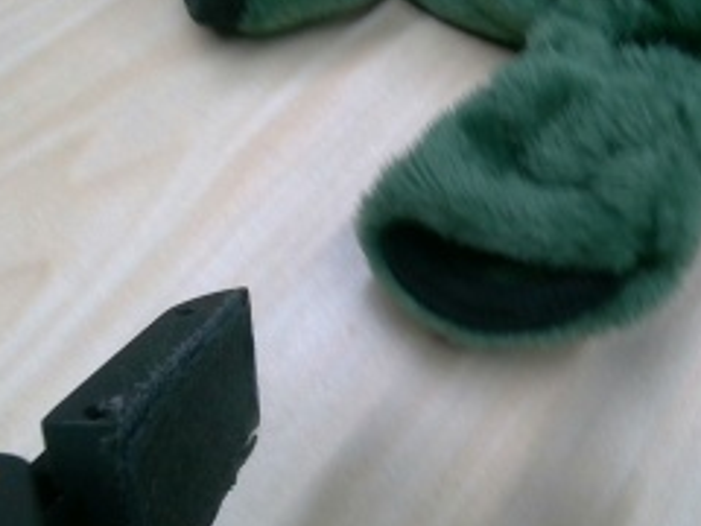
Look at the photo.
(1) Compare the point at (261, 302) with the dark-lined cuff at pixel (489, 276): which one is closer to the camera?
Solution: The dark-lined cuff at pixel (489, 276)
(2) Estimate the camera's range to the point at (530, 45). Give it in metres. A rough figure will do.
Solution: 0.15 m
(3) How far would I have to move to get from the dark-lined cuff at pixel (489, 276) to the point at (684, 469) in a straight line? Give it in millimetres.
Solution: 56 mm
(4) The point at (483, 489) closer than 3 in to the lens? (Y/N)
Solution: N
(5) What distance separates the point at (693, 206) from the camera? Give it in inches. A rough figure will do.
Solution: 4 in
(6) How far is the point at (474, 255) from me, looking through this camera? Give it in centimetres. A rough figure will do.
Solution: 12 cm
